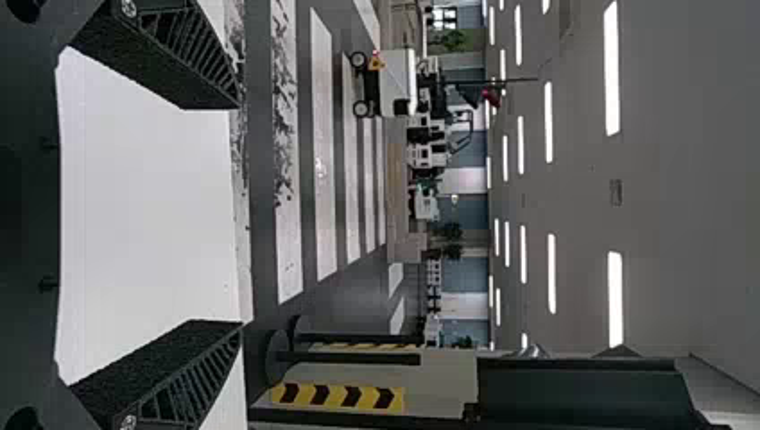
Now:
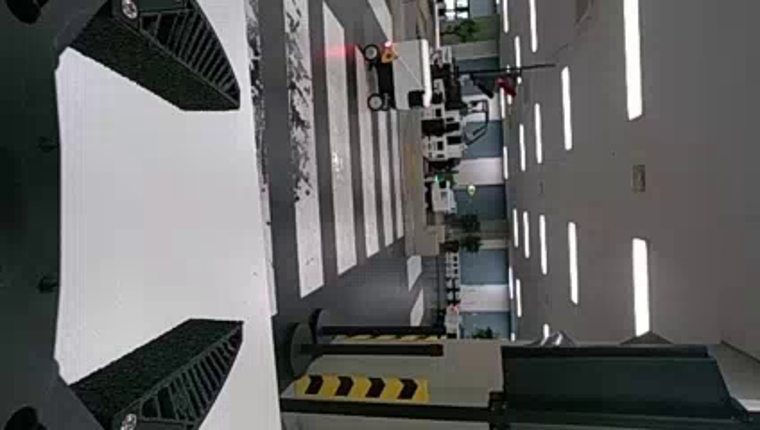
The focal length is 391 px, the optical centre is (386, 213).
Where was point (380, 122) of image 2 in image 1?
[365, 129]
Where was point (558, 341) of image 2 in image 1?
[533, 353]
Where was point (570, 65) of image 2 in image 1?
[553, 80]
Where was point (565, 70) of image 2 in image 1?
[548, 85]
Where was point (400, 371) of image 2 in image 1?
[377, 381]
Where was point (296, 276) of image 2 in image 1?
[275, 283]
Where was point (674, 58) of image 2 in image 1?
[650, 78]
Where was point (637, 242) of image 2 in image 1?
[612, 255]
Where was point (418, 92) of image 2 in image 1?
[404, 100]
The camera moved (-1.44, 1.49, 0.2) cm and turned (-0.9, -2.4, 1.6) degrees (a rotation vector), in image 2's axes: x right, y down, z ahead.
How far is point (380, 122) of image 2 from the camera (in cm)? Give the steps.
Same point in image 1: (365, 129)
Lens distortion: small
Without the rotation = (365, 129) rotated by (0.9, 2.4, -1.6) degrees = (379, 123)
Disparity in x = 379 - 380 = -1 px, too small to triangulate
Depth by eye ≈ 515.8 cm
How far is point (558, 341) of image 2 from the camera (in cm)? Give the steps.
Same point in image 1: (533, 353)
Lens distortion: small
Without the rotation = (533, 353) rotated by (0.9, 2.4, -1.6) degrees = (555, 344)
Disparity in x = 555 - 558 = -3 px, too small to triangulate
Depth by eye ≈ 162.6 cm
